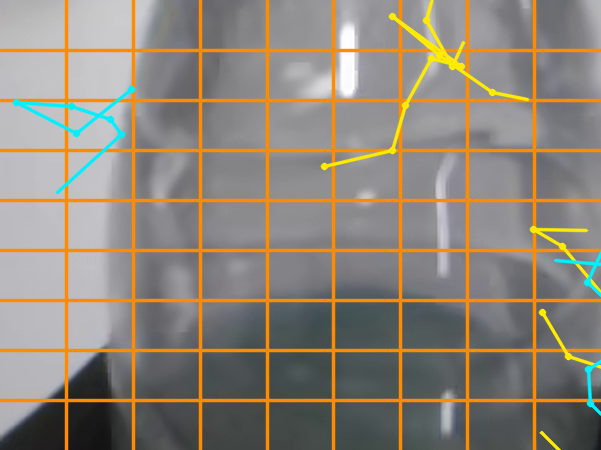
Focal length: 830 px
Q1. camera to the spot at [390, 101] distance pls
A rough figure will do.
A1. 28 centimetres

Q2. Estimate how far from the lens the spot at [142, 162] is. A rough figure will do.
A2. 27 centimetres

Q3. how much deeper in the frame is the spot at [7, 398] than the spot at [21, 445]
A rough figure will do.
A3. 20 centimetres

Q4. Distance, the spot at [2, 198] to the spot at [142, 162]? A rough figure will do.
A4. 5 centimetres

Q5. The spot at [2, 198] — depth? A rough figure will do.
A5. 28 centimetres

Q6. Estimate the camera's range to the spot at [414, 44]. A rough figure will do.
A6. 27 centimetres

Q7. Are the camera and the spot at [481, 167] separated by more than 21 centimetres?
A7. Yes

